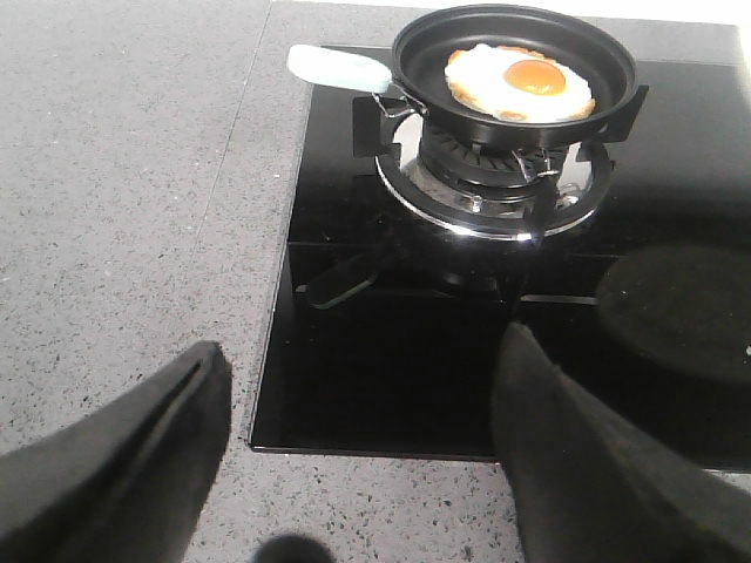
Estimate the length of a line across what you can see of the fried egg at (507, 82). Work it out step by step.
Physical size ≈ 9.9 cm
Edges: (446, 77), (590, 91)
Size in pixels = √((590 - 446)² + (91 - 77)²) = 145 px
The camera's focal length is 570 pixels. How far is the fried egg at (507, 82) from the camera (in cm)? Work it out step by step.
Depth = focal length × physical size / size in pixels = 570 × 9.9 / 145 = 38.9 cm
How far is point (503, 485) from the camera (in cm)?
28.8
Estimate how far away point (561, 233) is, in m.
0.40
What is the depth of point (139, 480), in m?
0.08
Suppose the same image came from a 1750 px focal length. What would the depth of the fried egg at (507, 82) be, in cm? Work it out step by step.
Depth = focal length × physical size / size in pixels = 1750 × 9.9 / 145 = 119.5 cm
